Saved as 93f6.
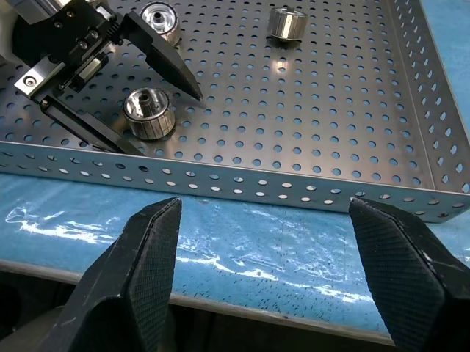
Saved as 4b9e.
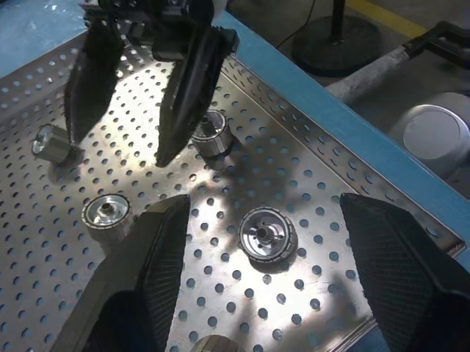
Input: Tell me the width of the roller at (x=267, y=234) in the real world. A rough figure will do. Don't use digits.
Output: four centimetres
